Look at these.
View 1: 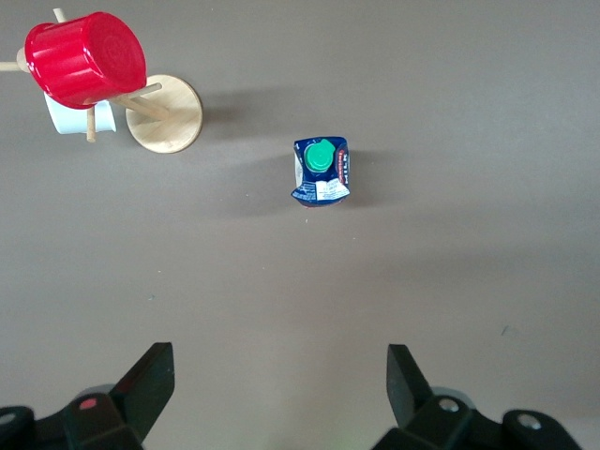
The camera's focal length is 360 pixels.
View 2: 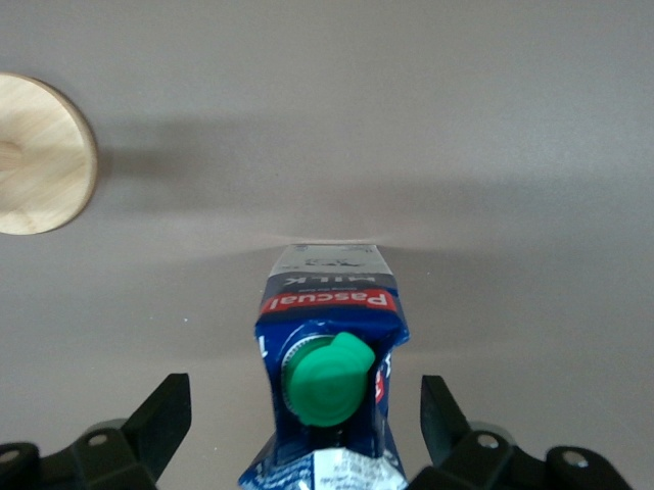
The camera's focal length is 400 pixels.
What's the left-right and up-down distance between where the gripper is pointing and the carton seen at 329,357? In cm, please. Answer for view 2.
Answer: 1.0 to the right, 2.5 up
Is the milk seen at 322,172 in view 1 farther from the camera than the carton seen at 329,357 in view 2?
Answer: yes
